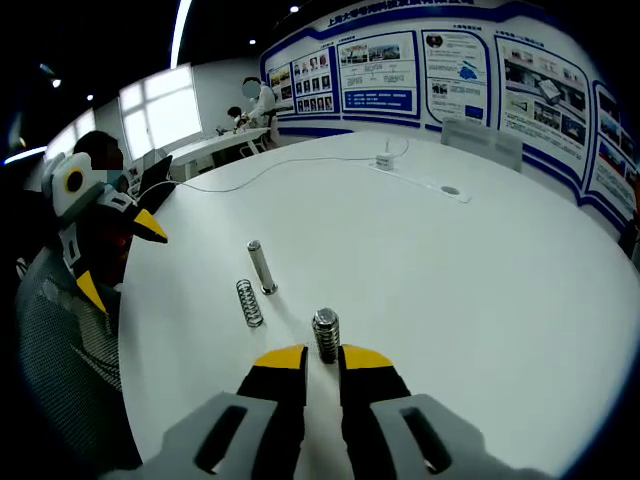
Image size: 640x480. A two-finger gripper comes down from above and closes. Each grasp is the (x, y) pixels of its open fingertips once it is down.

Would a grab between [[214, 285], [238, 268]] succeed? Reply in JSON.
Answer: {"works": false, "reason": "misses"}

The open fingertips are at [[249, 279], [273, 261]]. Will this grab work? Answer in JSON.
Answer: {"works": true}

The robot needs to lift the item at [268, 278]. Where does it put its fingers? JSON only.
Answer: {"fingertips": [[257, 282], [266, 258]]}

